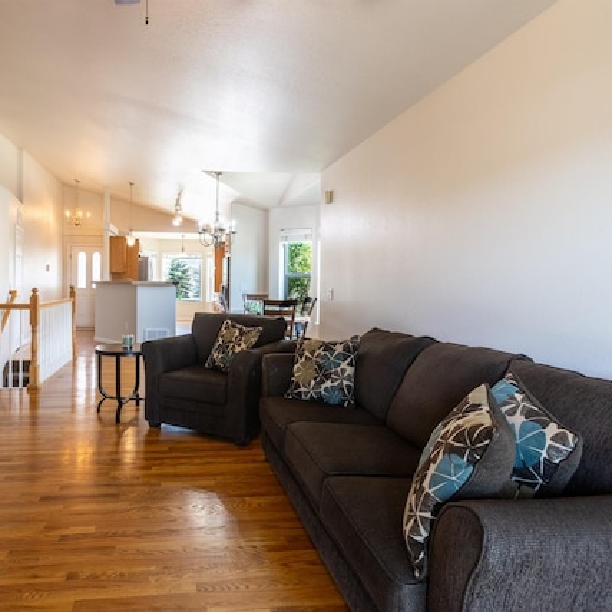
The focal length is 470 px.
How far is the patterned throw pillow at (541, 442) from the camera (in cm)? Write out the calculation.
Edges: (511, 373), (539, 495)
True size ~ 35.4 cm
Apparent size = sqrt((539 - 511)**2 + (495 - 373)**2) = 125 px
Distance = focal length * true size / apparent size = 470 * 35.4 / 125 = 133.1 cm
